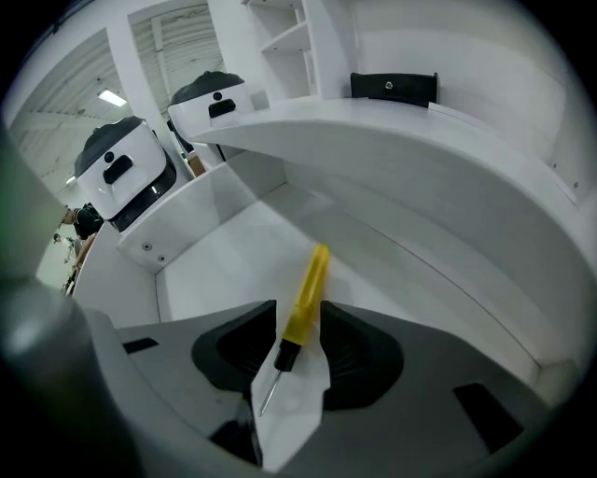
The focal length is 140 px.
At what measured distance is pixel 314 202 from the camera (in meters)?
0.201

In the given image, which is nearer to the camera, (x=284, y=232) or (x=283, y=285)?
(x=283, y=285)

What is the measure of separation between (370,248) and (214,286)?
7.06 inches

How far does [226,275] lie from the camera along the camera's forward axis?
14.6cm

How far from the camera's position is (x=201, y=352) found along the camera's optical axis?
0.036 meters

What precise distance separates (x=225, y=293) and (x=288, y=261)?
0.252 ft

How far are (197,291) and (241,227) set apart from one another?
10.1cm

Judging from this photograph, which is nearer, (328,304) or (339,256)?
(328,304)

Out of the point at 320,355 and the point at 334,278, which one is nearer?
the point at 320,355

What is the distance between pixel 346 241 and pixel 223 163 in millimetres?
189

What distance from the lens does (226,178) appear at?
6.99 inches

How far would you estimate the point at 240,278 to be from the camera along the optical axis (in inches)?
5.61

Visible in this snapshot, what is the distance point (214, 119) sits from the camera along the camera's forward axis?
57.2 centimetres

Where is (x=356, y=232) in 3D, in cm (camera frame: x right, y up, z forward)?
(6.7, 0.3, 15.9)

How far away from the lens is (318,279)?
0.387 feet

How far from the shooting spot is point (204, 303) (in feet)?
0.416

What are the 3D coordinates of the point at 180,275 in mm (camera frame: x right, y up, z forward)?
(-161, -55, 152)

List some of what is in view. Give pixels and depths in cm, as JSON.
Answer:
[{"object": "open white drawer", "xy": [218, 252], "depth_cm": 16.8}, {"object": "yellow-handled screwdriver", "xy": [308, 290], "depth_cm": 11.0}]
